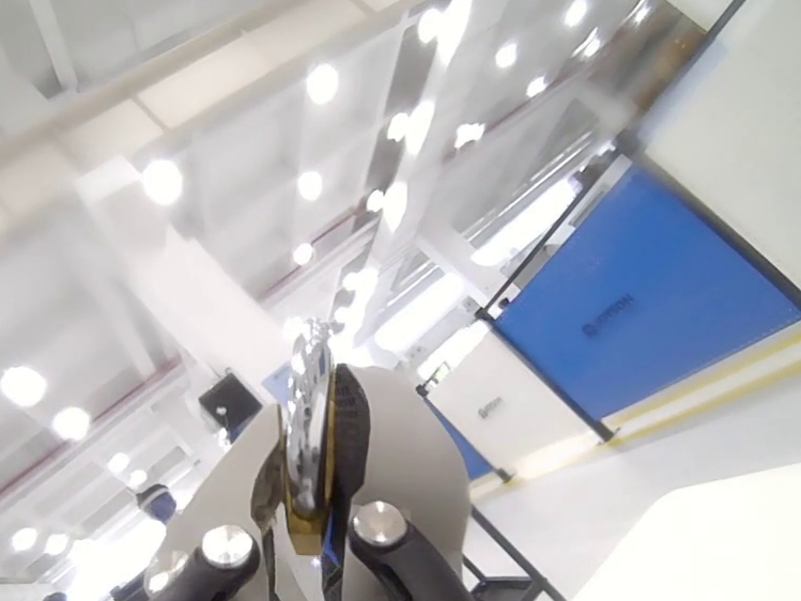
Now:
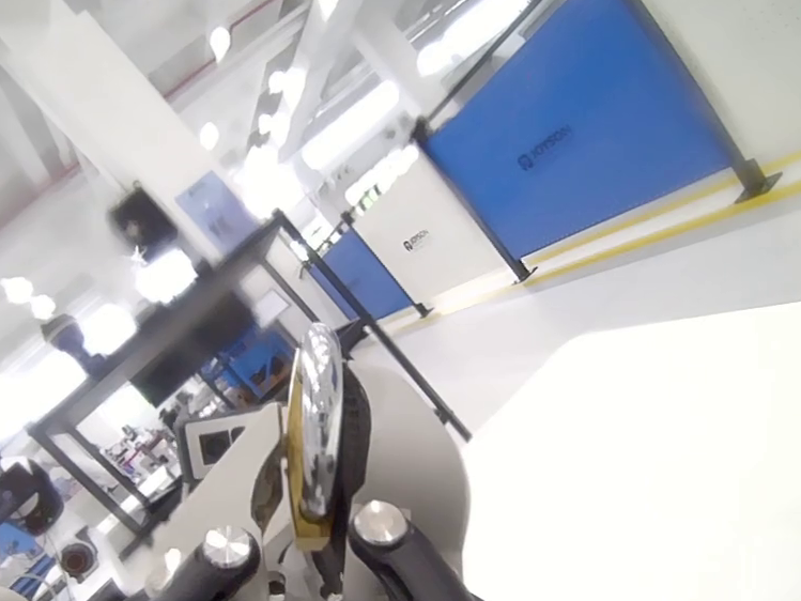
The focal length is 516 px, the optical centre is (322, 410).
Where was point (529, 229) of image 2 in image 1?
[606, 391]
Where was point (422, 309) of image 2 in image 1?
[504, 475]
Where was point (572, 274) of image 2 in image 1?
[659, 432]
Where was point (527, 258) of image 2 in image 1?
[608, 419]
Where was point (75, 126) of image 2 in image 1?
[179, 326]
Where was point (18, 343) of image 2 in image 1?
[112, 514]
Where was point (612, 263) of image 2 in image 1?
[700, 419]
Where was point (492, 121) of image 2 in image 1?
[552, 297]
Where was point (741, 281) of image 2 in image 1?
out of view
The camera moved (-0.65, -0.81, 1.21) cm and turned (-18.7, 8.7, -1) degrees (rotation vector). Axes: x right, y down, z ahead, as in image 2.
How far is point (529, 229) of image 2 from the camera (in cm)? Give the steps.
Match in image 1: (606, 391)
Lens distortion: small
Without the rotation = (606, 391) rotated by (18.7, -8.7, 1) degrees = (527, 226)
Parallax in y = 226 - 229 = -3 px, too small to triangulate
Depth ~ 308.4 cm
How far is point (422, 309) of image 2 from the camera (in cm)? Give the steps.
Match in image 1: (504, 475)
Lens distortion: small
Without the rotation = (504, 475) rotated by (18.7, -8.7, 1) degrees = (421, 308)
Parallax in x = 421 - 422 = -1 px, too small to triangulate
Depth ~ 454.5 cm
